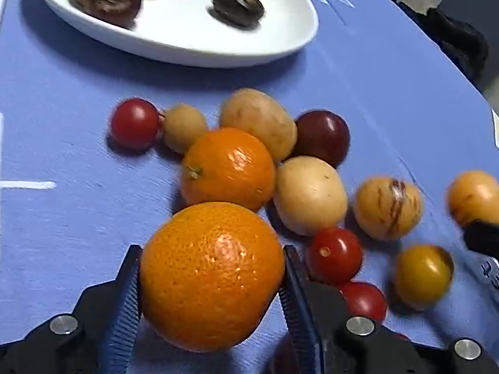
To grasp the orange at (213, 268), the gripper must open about 4 cm.
